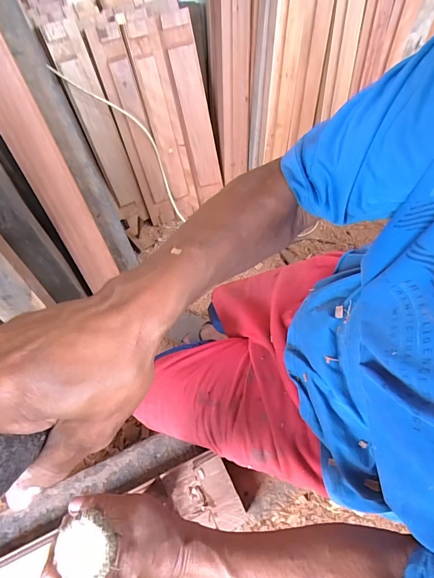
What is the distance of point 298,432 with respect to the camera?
458 millimetres

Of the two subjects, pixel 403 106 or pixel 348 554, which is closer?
pixel 403 106

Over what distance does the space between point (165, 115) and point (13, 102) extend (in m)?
0.513

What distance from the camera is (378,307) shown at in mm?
380

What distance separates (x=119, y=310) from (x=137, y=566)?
236 mm

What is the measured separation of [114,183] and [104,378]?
3.995 ft

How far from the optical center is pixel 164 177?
1331 mm

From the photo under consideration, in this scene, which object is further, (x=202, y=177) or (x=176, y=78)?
(x=202, y=177)

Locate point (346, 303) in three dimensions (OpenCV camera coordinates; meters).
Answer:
(0.171, 0.019, 0.464)

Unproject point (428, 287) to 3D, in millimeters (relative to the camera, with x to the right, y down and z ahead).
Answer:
(179, -1, 296)

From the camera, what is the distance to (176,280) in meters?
0.233

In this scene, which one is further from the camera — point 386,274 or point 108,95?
point 108,95

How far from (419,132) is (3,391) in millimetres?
288

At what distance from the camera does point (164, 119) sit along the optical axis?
1191 mm

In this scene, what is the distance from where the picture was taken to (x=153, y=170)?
1.298 metres

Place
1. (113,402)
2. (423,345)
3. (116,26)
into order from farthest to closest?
(116,26), (423,345), (113,402)

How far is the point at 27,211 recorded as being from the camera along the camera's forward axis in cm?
88.9

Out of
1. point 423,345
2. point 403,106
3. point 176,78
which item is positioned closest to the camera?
point 403,106

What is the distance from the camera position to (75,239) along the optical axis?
3.398ft

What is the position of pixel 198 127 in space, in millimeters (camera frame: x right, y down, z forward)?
(-67, -592, 1284)

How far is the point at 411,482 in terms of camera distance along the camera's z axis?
0.312 metres

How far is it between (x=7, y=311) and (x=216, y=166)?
0.928 metres

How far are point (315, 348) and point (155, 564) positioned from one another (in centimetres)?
28.9
